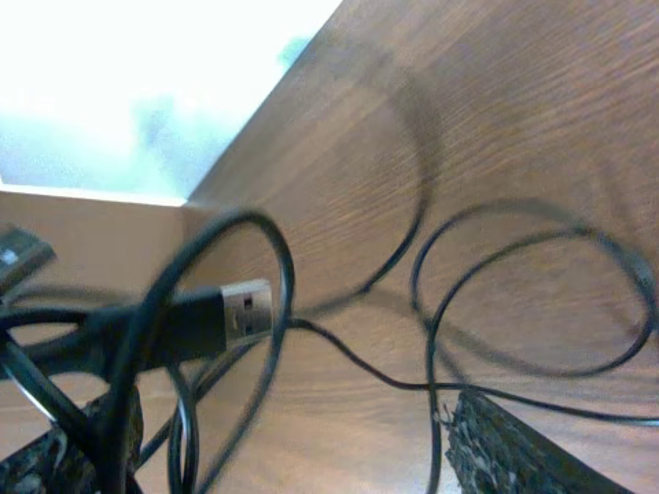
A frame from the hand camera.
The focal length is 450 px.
which is deeper the surface at (628, 243) or the surface at (319, 450) surface at (319, 450)
I'd like the distance from the camera to the surface at (187, 169). Answer in centimeters. Just the number. 82.9
I need to know which of the surface at (650, 435) and the surface at (120, 283) is farther from the camera. surface at (120, 283)
Looking at this photo, what's the depth of the surface at (654, 235)? Answer in centimeters. Just the number. 22.1
The surface at (187, 169) from the surface at (120, 283), distance? Answer in centimeters. Just the number. 27.8
Depth of the surface at (608, 242) from the viewer? Answer in centimeters. Just the number. 23.7
Quick check: how far is the surface at (650, 435) from the surface at (319, 450)? Answer in centimeters. Just the number. 31.6
Give an estimate of the distance between the surface at (608, 242) and the surface at (628, 243). Answer in centimeters. Just the number. 0.9
